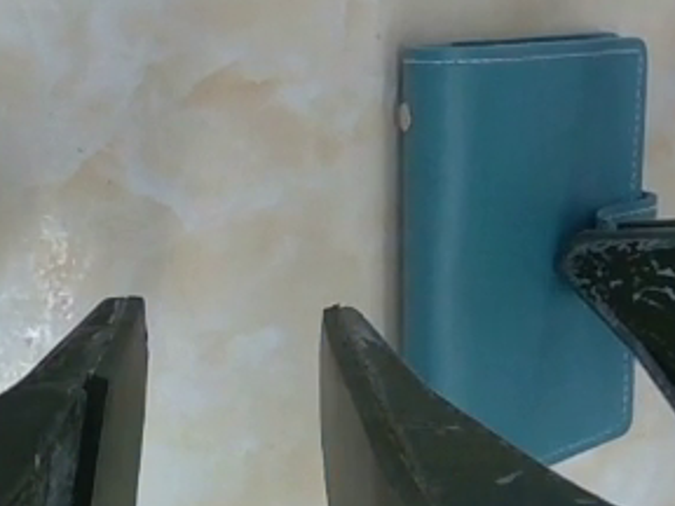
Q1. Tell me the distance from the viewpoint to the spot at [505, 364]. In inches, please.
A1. 9.7

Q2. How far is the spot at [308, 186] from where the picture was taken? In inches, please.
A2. 8.8

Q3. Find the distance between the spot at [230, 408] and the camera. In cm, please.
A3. 22.0

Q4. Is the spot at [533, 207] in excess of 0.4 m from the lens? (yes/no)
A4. No

